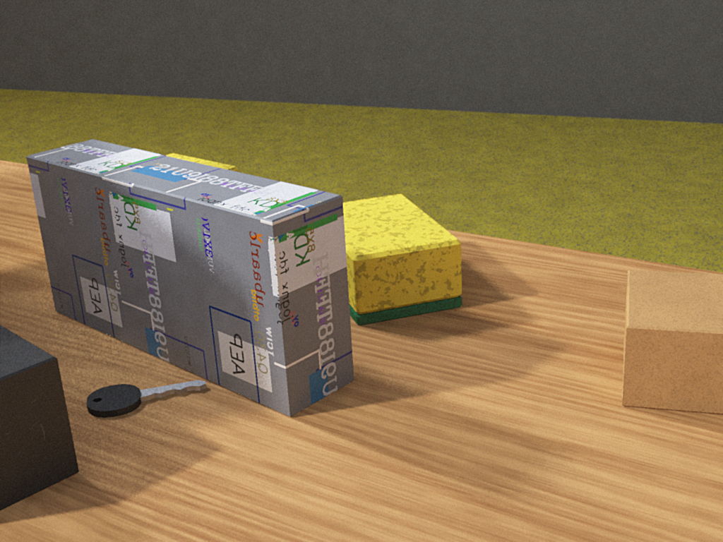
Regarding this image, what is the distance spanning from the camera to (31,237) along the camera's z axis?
0.655 m

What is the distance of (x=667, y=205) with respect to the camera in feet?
8.162

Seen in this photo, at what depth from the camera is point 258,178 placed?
1.428ft

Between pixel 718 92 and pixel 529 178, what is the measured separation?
909mm

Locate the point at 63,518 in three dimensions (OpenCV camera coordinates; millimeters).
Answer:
(-111, 92, 353)

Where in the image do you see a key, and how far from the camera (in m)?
(131, 397), 0.429 m

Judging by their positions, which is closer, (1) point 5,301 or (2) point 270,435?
(2) point 270,435

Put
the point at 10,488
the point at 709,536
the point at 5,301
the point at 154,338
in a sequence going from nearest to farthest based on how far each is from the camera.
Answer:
the point at 709,536
the point at 10,488
the point at 154,338
the point at 5,301

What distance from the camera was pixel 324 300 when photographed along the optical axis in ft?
1.351

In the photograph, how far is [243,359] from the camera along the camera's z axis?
16.62 inches

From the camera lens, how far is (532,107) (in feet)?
11.532

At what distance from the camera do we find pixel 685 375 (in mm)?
393

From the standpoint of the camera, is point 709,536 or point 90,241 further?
point 90,241

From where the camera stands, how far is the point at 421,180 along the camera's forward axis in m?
2.818

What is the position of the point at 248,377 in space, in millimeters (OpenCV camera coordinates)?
(-50, 48, 424)

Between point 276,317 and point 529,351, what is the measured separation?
133mm

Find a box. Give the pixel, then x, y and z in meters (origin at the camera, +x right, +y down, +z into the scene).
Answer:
(200,267), at (-0.071, -0.001, 0.422)

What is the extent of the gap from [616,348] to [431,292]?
0.099m

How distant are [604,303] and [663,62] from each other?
9.816 feet
